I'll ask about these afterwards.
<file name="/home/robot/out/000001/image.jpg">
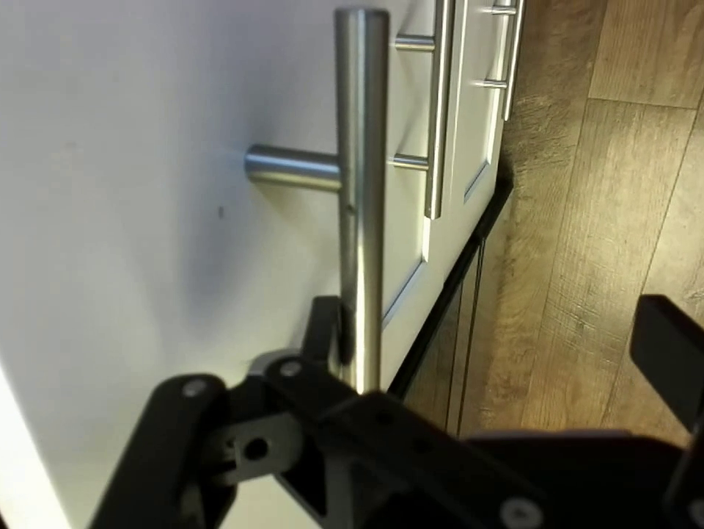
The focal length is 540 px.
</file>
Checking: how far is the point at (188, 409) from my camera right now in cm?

around 10.2 centimetres

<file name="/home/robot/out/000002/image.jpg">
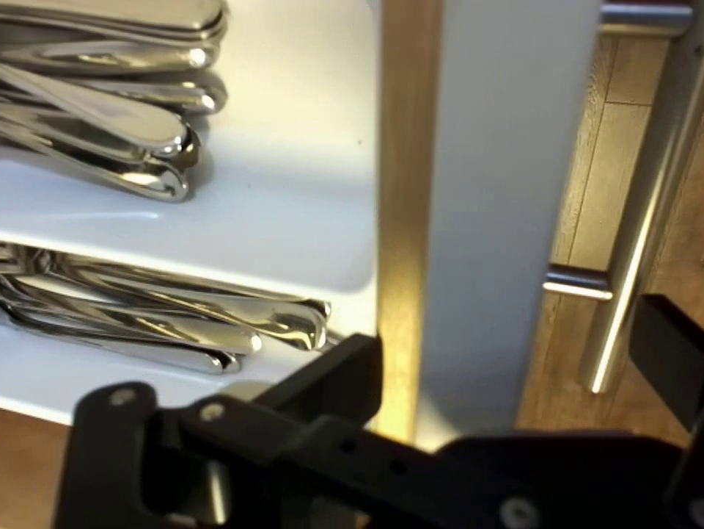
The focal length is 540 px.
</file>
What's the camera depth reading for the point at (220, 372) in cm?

around 26.0 centimetres

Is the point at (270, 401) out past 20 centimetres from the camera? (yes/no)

no

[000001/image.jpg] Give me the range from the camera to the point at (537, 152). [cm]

around 87.6 centimetres

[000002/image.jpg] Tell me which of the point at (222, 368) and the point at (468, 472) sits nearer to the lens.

the point at (468, 472)

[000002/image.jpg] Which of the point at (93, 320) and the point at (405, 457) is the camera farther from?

the point at (93, 320)

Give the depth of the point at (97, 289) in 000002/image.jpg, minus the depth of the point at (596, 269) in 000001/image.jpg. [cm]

-65.6 centimetres

